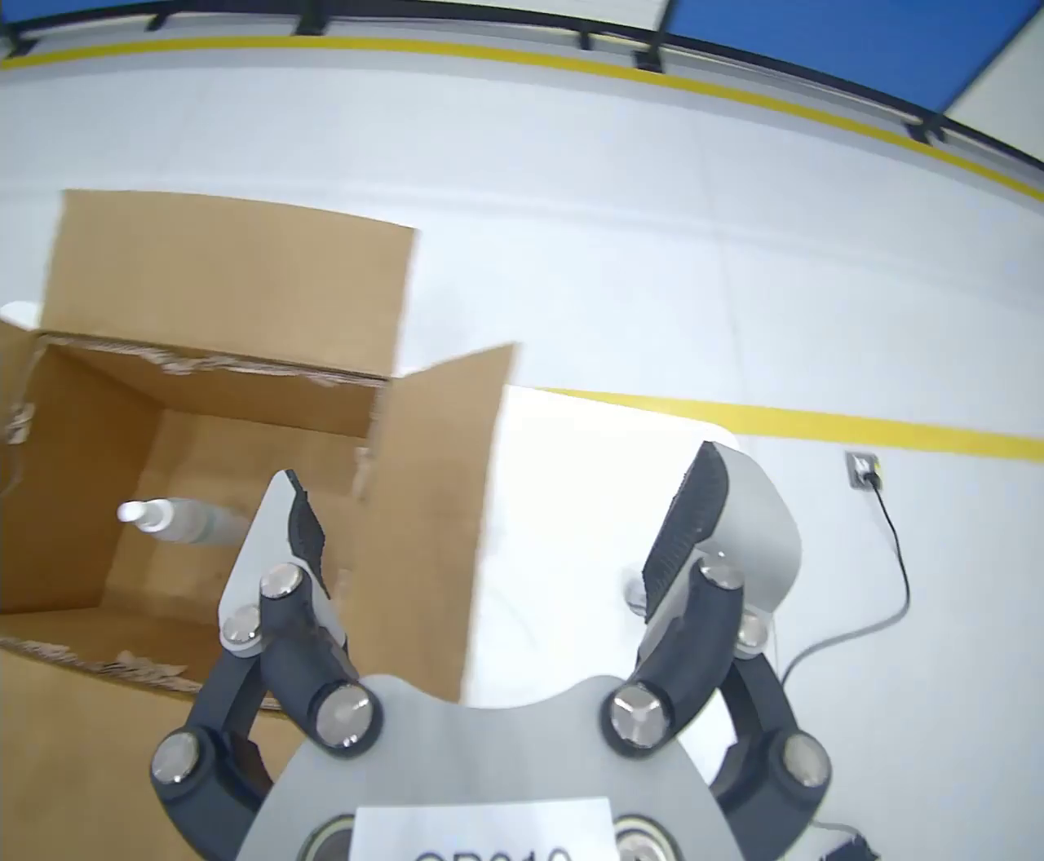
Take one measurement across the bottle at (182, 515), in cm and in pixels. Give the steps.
Actual size ≈ 3.8 cm
Edges: (181, 544), (184, 498)
Size in the image = √((184 - 181)² + (544 - 498)²) = 46 px
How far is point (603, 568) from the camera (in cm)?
42.0
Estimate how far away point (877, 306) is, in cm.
134.8
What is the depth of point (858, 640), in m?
0.966
